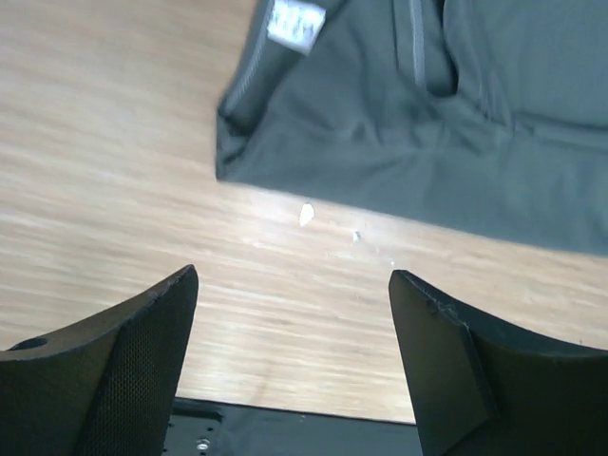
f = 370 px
Query: Is the camera closer to pixel (231, 357) than to the shirt near (427, 123)?
Result: No
Query: Under 10 centimeters from the camera, pixel (95, 349)?
Result: Yes
Query: Which sits further from the lens, pixel (174, 71) or pixel (90, 345)?
Result: Pixel (174, 71)
Query: From the camera, how far is pixel (67, 305)?
Result: 30 centimeters
Query: Could you estimate how far pixel (10, 143) is from the camera?
Result: 24 centimeters
Query: Depth reading at pixel (402, 390)?
Result: 40 centimeters
Query: What's the straight distance from the shirt near (427, 123) over to pixel (67, 305)?
Result: 32 centimeters
